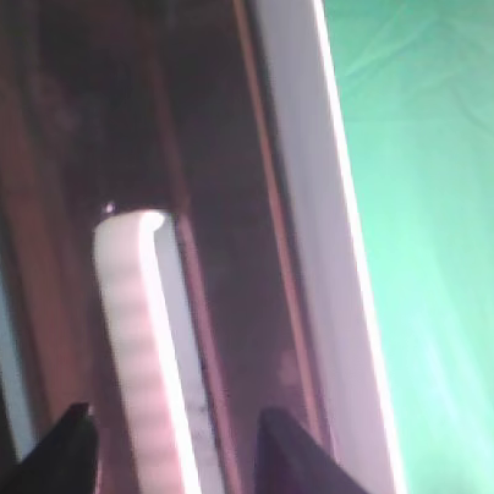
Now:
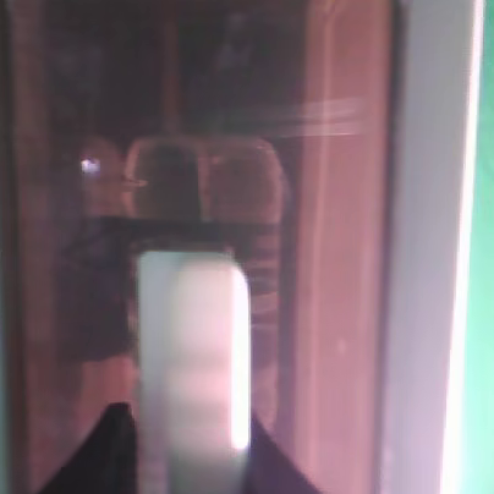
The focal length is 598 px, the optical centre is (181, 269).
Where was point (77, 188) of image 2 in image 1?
[48, 192]
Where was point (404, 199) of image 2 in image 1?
[285, 140]
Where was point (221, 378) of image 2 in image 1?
[147, 288]
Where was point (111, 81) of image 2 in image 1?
[55, 107]
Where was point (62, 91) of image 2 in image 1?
[23, 123]
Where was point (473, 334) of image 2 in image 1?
out of view
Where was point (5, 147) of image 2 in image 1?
out of view
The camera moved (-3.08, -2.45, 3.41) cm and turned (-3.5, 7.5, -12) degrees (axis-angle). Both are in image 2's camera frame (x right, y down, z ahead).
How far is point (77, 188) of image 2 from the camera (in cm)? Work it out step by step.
Match in image 1: (48, 192)
Lens distortion: small
Corrected for the turn = (48, 192) rotated by (3.5, -7.5, 12) degrees = (-14, 115)
Shift in x = -14 - 77 = -91 px
Pixels from centre = -14 - 181 = -195 px
Depth = (focal length * move right - pixels from centre * move ahead) / shift = (598 * (-3.08) - (-195) * 3.41) / (-91) = (-1841.84 - (-664.95)) / (-91) = -1176.89 / (-91) = 12.9 cm
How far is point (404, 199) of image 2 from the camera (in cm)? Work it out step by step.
Match in image 1: (285, 140)
Lens distortion: small
Corrected for the turn = (285, 140) rotated by (3.5, -7.5, 12) degrees = (235, 120)
Shift in x = 235 - 404 = -169 px
Pixels from centre = 235 - 181 = 54 px
Depth = (focal length * move right - pixels from centre * move ahead) / shift = (598 * (-3.08) - 54 * 3.41) / (-169) = (-1841.84 - 184.14) / (-169) = -2025.98 / (-169) = 12.0 cm
